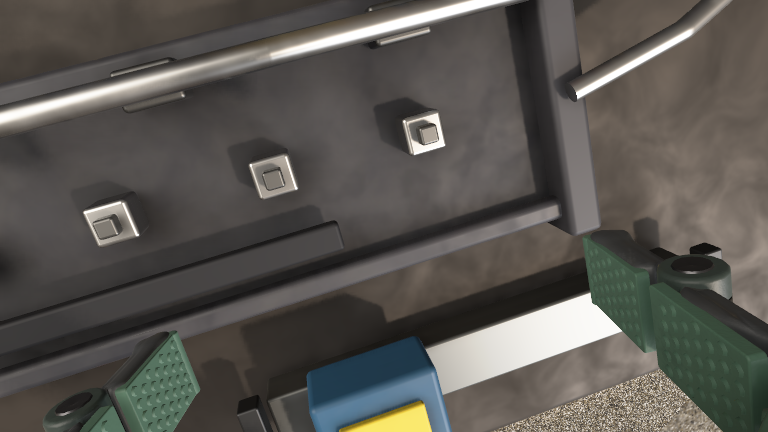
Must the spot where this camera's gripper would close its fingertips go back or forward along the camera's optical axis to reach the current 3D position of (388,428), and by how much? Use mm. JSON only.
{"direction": "forward", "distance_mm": 166}

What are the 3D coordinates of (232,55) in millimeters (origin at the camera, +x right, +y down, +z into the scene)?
(-81, -85, 265)

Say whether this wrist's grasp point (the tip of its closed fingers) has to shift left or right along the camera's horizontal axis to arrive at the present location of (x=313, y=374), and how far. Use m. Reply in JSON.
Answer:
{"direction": "left", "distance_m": 0.051}

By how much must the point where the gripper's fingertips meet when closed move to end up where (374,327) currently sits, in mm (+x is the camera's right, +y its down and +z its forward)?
(-7, 58, 243)

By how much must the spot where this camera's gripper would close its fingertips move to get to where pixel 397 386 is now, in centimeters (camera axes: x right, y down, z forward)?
(0.9, 8.1, 16.6)

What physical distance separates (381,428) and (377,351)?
0.185 feet

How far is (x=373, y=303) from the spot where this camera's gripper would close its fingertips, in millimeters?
240

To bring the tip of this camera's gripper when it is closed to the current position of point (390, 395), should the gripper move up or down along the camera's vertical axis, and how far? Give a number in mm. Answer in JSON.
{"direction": "down", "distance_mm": 87}

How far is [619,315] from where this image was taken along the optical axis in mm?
144

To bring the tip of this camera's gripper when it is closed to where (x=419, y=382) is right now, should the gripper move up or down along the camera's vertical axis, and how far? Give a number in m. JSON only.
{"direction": "down", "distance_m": 0.079}

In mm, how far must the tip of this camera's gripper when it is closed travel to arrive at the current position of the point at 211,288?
187

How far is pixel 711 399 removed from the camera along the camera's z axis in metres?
0.10

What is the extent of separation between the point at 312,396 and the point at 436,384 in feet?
0.28

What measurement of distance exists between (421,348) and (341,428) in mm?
78

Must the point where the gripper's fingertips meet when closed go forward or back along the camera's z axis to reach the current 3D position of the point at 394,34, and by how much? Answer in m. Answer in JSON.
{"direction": "forward", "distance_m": 0.119}

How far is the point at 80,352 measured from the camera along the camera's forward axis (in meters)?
0.33

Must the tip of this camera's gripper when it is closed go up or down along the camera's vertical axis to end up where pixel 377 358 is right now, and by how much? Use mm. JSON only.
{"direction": "down", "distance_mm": 70}

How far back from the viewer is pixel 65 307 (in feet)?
1.00

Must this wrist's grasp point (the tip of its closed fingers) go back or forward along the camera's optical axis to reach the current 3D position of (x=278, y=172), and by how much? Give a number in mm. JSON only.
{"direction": "forward", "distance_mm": 130}

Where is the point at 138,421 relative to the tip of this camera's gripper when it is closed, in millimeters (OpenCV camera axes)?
(-69, 24, -28)
